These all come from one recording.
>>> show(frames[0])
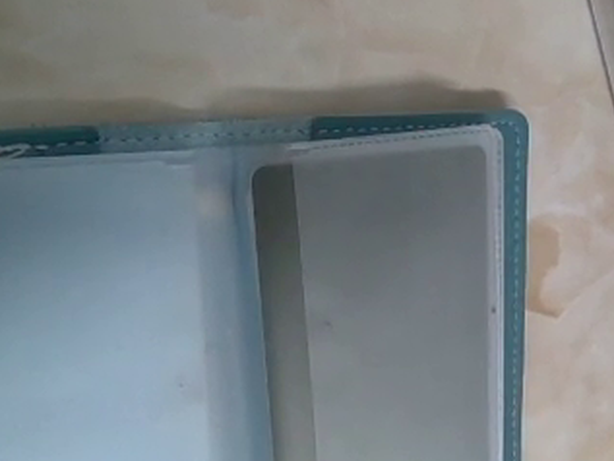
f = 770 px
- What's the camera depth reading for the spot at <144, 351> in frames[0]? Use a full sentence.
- The range from the camera to the spot at <144, 351> in frames[0] is 0.140 m.
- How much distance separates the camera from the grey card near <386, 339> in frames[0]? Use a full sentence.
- The estimated depth of the grey card near <386, 339> in frames[0] from the camera is 0.161 m.
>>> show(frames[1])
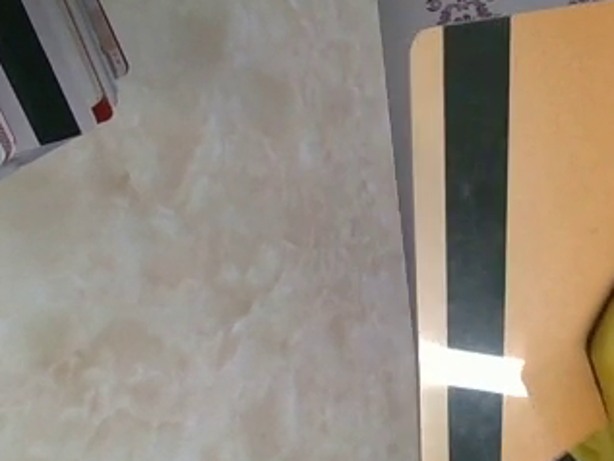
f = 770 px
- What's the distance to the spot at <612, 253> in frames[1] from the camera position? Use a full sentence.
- Seen from the camera, the spot at <612, 253> in frames[1] lies at a depth of 0.135 m.
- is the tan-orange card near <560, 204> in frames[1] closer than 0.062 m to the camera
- no
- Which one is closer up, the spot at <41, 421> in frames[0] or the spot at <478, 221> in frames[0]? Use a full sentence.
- Of the spot at <41, 421> in frames[0] and the spot at <478, 221> in frames[0], the one in front from the camera's view is the spot at <41, 421> in frames[0].
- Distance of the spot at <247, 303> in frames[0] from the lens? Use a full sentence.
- The depth of the spot at <247, 303> in frames[0] is 0.147 m.
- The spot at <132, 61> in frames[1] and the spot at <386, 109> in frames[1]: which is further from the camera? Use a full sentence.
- Of the pair the spot at <132, 61> in frames[1] and the spot at <386, 109> in frames[1], the one farther out is the spot at <386, 109> in frames[1].
